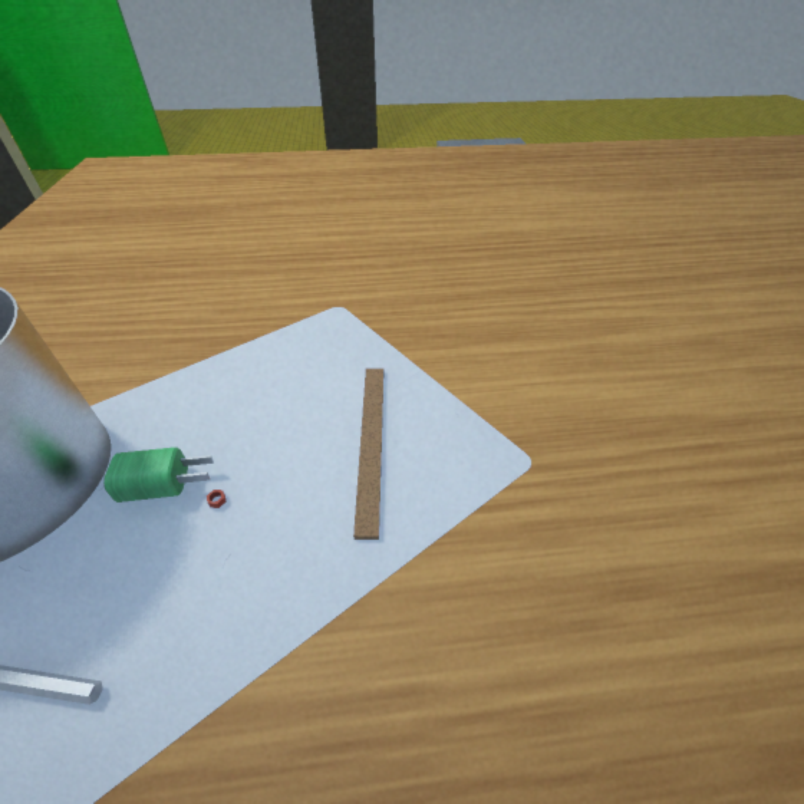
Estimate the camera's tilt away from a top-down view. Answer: 45 degrees
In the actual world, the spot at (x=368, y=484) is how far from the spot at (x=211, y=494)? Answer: 3.7 inches
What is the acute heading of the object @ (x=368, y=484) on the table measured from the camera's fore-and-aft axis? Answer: 1 degree
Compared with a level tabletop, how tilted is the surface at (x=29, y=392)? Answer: 90 degrees
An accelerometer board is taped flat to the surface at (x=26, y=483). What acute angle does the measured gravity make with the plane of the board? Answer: 0 degrees
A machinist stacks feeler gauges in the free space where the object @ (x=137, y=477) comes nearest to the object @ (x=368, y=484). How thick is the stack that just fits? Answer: 3.5 inches
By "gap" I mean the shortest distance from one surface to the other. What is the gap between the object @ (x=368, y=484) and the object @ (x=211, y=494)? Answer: 3.1 inches
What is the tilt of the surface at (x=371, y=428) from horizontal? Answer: 0 degrees
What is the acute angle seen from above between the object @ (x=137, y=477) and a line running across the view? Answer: 8 degrees
